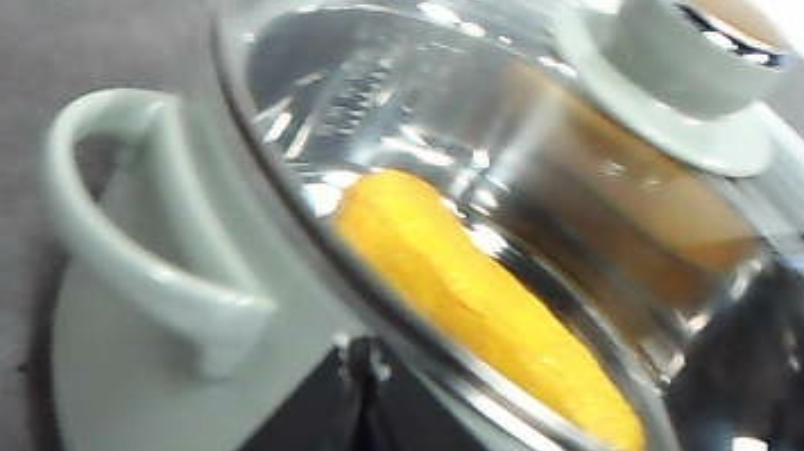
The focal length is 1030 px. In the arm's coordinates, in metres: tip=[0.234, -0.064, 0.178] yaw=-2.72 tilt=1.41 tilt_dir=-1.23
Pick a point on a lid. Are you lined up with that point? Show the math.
Lid: pixel (571, 209)
Spot straight below the gripper: below the image
Offset right in the image ~ 0.130 m
Offset up in the image ~ 0.233 m
Image right, in the arm's axes = (cos(yaw), sin(yaw)) = (cos(-2.72), sin(-2.72)) = (-0.912, -0.409)
Image up, in the arm's axes = (-sin(yaw), cos(yaw)) = (0.409, -0.912)
Move = offset right * image right + offset up * image up = 0.130 * (-0.912, -0.409) + 0.233 * (0.409, -0.912) = (-0.023, -0.266) m
Goal = tip + move = (0.234, -0.064) + (-0.023, -0.266) = (0.211, -0.330) m
Length of the move = sqrt((-0.023)**2 + (-0.266)**2) = 0.267 m
Lined up (within 0.02 m)? 0.267 >= 0.02, so no
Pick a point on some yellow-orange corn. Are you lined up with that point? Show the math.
Yellow-orange corn: pixel (481, 302)
Spot straight below the gripper: below the image
Offset right in the image ~ 0.082 m
Offset up in the image ~ 0.154 m
Image right, in the arm's axes = (cos(yaw), sin(yaw)) = (cos(-2.72), sin(-2.72)) = (-0.912, -0.409)
Image up, in the arm's axes = (-sin(yaw), cos(yaw)) = (0.409, -0.912)
Move = offset right * image right + offset up * image up = 0.082 * (-0.912, -0.409) + 0.154 * (0.409, -0.912) = (-0.012, -0.174) m
Goal = tip + move = (0.234, -0.064) + (-0.012, -0.174) = (0.222, -0.238) m
Length of the move = sqrt((-0.012)**2 + (-0.174)**2) = 0.174 m
Lined up (within 0.02 m)? 0.174 >= 0.02, so no
